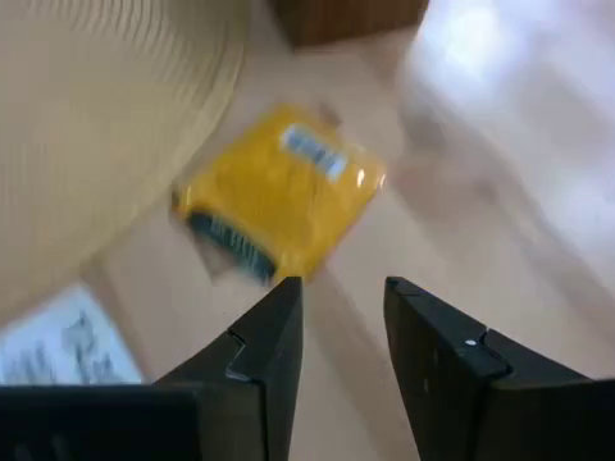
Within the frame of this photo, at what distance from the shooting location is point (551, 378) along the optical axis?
6.0 centimetres

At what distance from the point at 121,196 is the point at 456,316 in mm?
140

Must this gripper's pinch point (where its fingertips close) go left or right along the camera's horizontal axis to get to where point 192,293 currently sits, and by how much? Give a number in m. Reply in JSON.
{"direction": "left", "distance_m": 0.055}

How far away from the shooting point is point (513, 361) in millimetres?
65

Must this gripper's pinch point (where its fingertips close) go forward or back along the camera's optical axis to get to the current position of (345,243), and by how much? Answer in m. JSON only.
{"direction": "forward", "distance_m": 0.062}

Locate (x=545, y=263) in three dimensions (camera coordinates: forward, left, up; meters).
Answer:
(0.176, -0.102, -0.014)

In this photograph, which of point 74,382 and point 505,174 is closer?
point 74,382

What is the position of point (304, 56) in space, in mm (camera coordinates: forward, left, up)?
(216, 2, 90)

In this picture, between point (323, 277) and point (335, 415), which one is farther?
point (323, 277)

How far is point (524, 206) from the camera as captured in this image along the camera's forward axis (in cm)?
18.8

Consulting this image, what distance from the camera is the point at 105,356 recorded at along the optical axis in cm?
14.2

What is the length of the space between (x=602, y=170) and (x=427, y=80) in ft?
0.321

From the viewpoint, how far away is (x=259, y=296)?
0.159 metres

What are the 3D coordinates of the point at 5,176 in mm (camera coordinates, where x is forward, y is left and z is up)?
(169, 122, 22)

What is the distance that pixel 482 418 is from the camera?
0.061 m

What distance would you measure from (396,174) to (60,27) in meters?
0.181

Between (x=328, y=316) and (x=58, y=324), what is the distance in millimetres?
96

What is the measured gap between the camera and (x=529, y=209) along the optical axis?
18.8cm

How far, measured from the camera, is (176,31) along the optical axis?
0.699 feet

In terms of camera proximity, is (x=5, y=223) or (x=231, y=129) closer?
(x=5, y=223)

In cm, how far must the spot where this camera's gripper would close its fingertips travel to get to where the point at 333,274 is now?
5.6

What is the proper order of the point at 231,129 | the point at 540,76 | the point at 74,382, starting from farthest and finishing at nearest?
the point at 540,76 > the point at 231,129 > the point at 74,382

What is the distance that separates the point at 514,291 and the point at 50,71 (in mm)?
229

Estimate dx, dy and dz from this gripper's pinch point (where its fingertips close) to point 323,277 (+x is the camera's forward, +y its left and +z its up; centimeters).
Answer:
(5.5, 0.6, 0.0)

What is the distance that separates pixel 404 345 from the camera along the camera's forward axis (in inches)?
3.65

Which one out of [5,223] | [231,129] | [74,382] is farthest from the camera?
[231,129]

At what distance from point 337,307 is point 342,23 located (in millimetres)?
148
